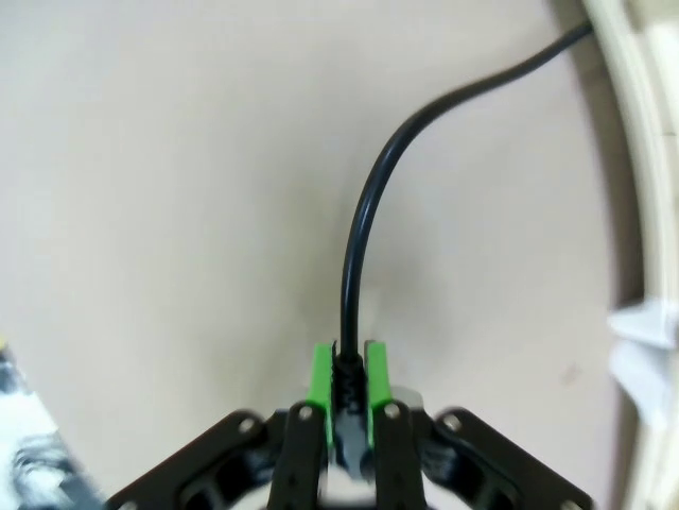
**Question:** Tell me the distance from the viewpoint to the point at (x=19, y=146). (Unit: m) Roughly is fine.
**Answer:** 0.16 m

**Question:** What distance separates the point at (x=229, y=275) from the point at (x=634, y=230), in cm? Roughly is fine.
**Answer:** 26 cm

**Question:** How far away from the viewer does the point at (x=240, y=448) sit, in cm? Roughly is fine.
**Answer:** 9 cm

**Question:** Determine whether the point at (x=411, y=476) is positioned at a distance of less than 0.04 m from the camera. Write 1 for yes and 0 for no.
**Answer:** 0

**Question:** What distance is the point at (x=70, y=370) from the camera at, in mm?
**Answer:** 193 mm

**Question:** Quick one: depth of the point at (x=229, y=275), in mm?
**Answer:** 190 mm

